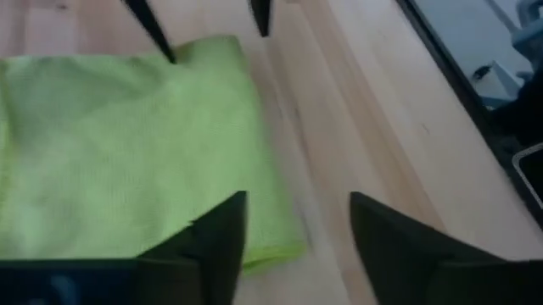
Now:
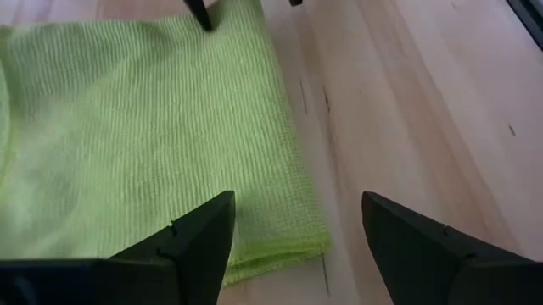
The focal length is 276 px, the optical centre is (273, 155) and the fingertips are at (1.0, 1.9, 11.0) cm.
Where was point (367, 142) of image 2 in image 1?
[331, 144]
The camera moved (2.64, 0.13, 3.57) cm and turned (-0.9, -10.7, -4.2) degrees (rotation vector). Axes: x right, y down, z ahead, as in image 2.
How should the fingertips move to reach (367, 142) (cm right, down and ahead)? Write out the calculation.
In image 1: (331, 144)
Lens distortion: small
With the camera's turn undone = (331, 144) rotated by (0.9, 10.7, 4.2) degrees = (389, 145)
Disparity in x = 389 - 367 = 22 px
Pixels from centre = 389 - 273 = 116 px
Depth = (focal length × move right - pixels from centre × move ahead) / disparity = (276 × 2.64 - 116 × 3.57) / 22 = (728.64 - 414.12) / 22 = 314.52 / 22 = 14.3 cm
Right of the camera = (x - centre x) × depth / focal length = (367 - 273) × 14.3 / 276 = 4.9 cm
Down from the camera = (y - centre y) × depth / focal length = (142 - 155) × 14.3 / 276 = -0.7 cm
From the fingertips = (right, down, depth) - fingertips = (4.9, -0.7, 14.3) - (1.0, 1.9, 11.0) = (3.9, -2.6, 3.3) cm
Would closing now pinch that exact spot? no
